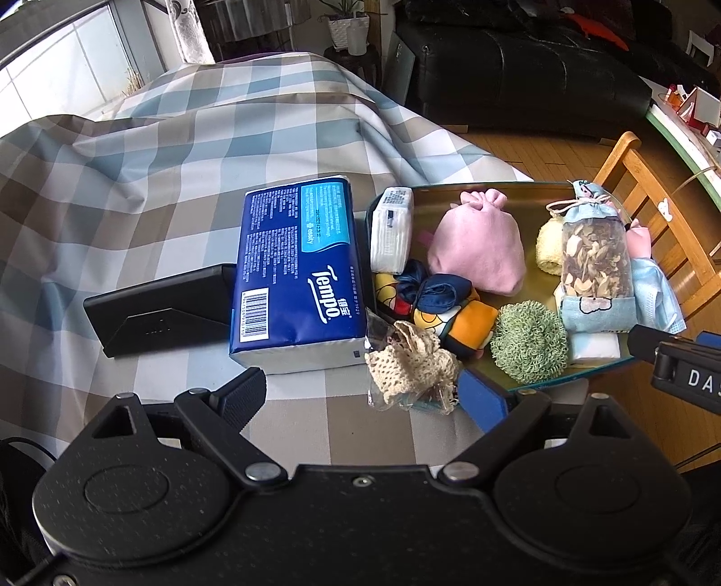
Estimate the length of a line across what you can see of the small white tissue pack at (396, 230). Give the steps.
Real size ≈ 3.1 cm
Edges: (370, 229), (412, 231)
Size in the image = √((412 - 370)² + (231 - 229)²) = 42 px
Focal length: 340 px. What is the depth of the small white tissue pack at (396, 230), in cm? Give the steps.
Depth = focal length × real size / size in the image = 340 × 3.1 / 42 = 25.1 cm
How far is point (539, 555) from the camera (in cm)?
3.6
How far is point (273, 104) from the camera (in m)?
0.44
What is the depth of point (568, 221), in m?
0.23
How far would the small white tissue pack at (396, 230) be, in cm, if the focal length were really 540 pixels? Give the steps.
Depth = focal length × real size / size in the image = 540 × 3.1 / 42 = 39.9 cm
